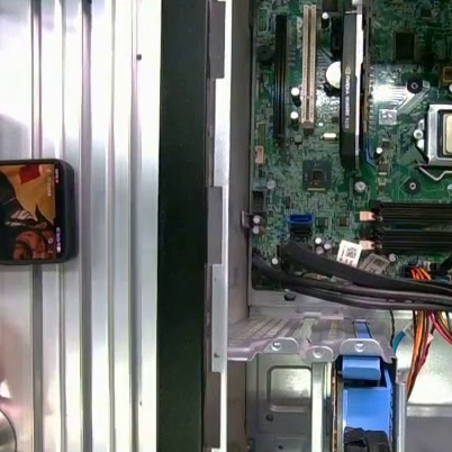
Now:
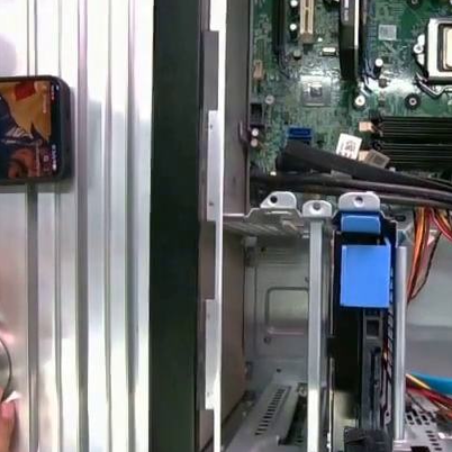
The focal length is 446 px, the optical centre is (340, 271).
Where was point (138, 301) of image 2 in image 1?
[142, 378]
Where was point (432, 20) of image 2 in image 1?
[431, 106]
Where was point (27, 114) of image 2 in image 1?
[32, 196]
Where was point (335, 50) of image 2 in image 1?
[336, 135]
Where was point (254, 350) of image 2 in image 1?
[257, 427]
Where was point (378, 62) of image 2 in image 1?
[378, 150]
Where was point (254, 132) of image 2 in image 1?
[256, 219]
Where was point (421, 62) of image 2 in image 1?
[421, 147]
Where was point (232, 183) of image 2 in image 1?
[234, 277]
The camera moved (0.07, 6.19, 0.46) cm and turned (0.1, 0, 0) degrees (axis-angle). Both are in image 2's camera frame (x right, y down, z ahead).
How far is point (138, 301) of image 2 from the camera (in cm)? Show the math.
In image 1: (142, 378)
Lens distortion: small
With the camera's turn undone = (142, 378) rotated by (-0.1, 0, 0) degrees = (142, 379)
Parallax in y = 379 − 301 = 78 px
Pixels from centre = 379 − 271 = 108 px
Depth = (focal length × move down − pixels from centre × move ahead) / parallax = (446 × 6.19 − 108 × 0.46) / 78 = (2760.74 − 49.68) / 78 = 2711.06 / 78 = 34.8 cm
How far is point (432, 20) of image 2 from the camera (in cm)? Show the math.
In image 1: (431, 106)
Lens distortion: small
With the camera's turn undone = (431, 106) rotated by (-0.1, 0, 0) degrees = (431, 107)
Parallax in y = 107 − 20 = 87 px
Pixels from centre = 107 − 271 = -164 px
Depth = (focal length × move down − pixels from centre × move ahead) / parallax = (446 × 6.19 − (-164) × 0.46) / 87 = (2760.74 − (-75.44)) / 87 = 2836.18 / 87 = 32.6 cm
